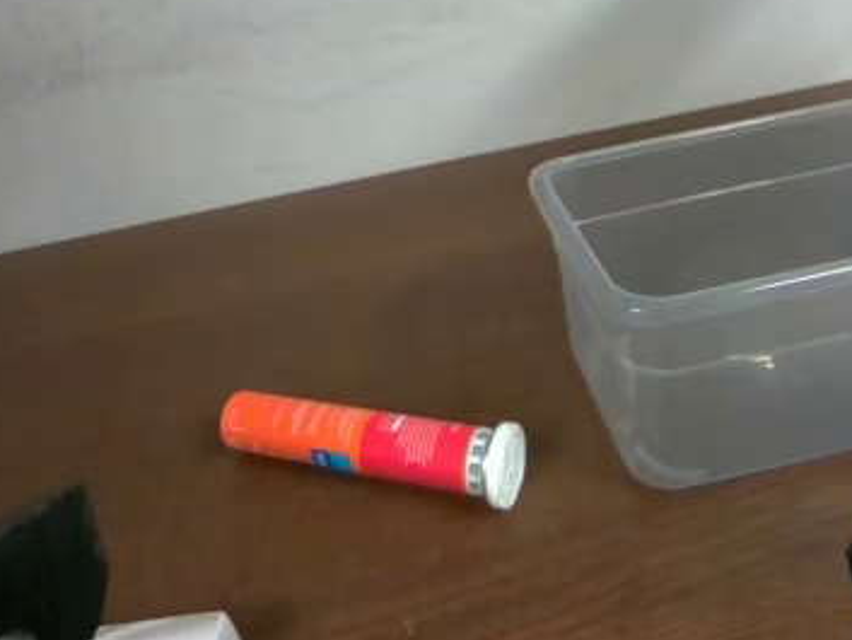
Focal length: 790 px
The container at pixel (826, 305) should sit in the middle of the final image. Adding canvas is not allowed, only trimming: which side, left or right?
left
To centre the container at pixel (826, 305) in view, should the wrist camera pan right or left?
right
